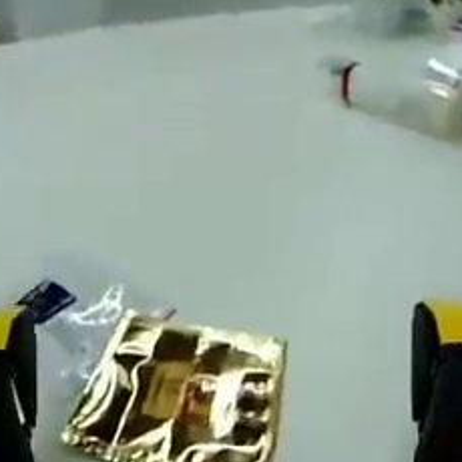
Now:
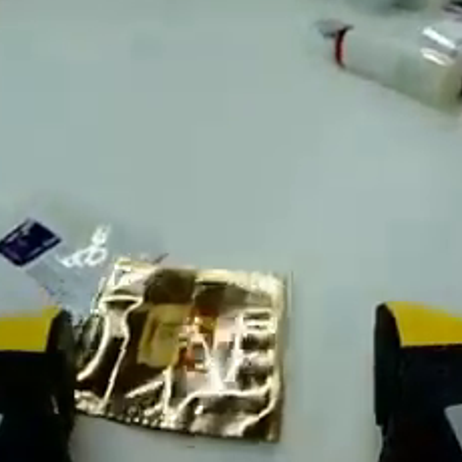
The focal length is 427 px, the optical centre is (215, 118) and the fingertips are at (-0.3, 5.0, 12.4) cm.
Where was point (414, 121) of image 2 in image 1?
[421, 156]
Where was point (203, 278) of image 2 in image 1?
[208, 338]
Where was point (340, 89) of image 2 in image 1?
[346, 128]
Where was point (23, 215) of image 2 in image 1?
[40, 276]
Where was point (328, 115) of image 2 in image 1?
[333, 158]
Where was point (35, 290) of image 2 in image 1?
[53, 347]
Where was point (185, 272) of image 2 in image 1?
[191, 331]
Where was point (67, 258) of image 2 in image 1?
[82, 316]
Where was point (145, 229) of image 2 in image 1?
[155, 288]
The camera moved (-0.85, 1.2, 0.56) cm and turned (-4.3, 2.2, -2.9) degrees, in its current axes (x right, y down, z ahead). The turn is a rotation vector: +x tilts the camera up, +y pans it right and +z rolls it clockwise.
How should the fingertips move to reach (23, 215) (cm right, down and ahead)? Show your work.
In image 1: (40, 276)
Lens distortion: too large to triangulate
Estimated depth ≈ 16.8 cm
Right of the camera ≈ -8.3 cm
Down from the camera ≈ 4.2 cm
From the fingertips = (right, down, depth) - fingertips = (-8.3, 4.2, 16.8) - (-0.3, 5.0, 12.4) = (-8.0, -0.8, 4.4) cm
Between the fingers? no
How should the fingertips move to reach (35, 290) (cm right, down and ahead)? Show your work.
In image 1: (53, 347)
Lens distortion: too large to triangulate
Estimated depth ≈ 13.1 cm
Right of the camera ≈ -6.3 cm
Down from the camera ≈ 6.0 cm
From the fingertips = (right, down, depth) - fingertips = (-6.3, 6.0, 13.1) - (-0.3, 5.0, 12.4) = (-6.0, 1.0, 0.7) cm
Between the fingers? no
